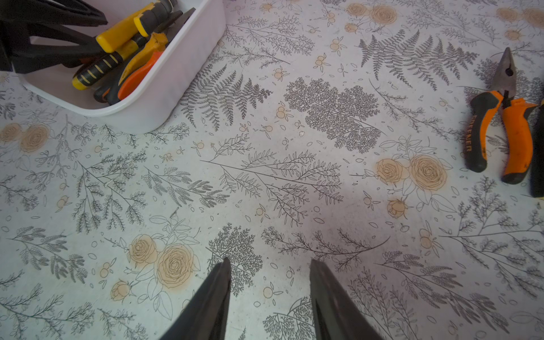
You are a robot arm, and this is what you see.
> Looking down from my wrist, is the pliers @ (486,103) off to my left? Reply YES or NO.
NO
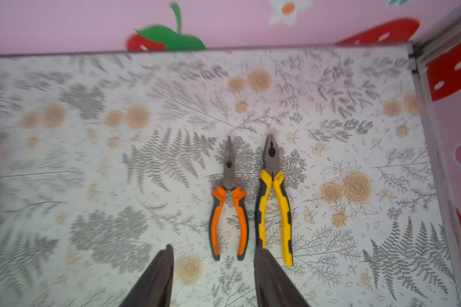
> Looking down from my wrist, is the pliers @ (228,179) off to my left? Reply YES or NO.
NO
